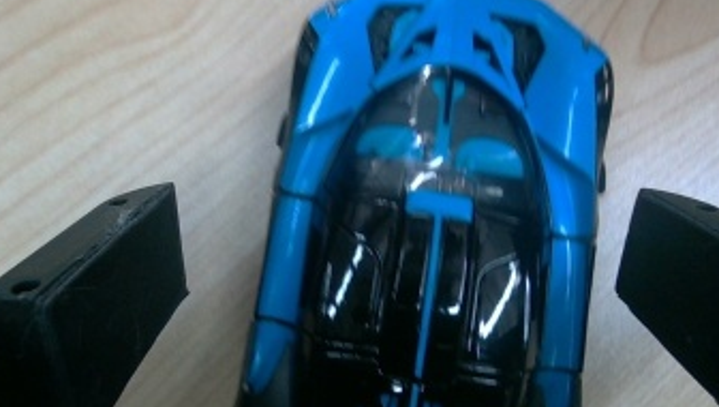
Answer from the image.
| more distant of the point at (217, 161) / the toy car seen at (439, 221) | point at (217, 161) |
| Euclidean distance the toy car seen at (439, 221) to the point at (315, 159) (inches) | 1.2 |
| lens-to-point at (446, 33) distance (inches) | 3.8 |
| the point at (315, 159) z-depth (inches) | 3.7 |
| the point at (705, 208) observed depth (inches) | 3.1 |
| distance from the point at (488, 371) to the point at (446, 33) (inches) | 2.6 |
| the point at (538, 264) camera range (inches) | 3.4 |
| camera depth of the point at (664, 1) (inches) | 4.8 |
